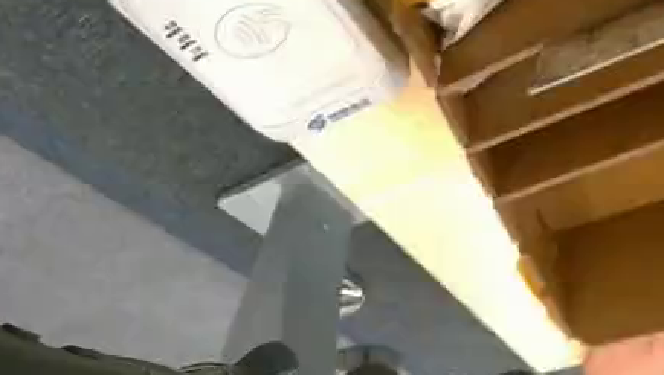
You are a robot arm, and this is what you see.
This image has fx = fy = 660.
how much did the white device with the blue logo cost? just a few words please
can't tell from the photo
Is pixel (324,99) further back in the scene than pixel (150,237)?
No
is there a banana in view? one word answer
no
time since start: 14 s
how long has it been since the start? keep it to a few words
14 seconds
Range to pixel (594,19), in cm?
Around 20.9 cm
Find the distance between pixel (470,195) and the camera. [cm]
Around 43.3 cm
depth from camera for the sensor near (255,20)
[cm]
Around 28.1 cm
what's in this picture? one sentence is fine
a tilted view of a white device with a contactless-style symbol and a blue logo, next to a brown divided tray or box, with a grey post and a grey and blue surface beyond.
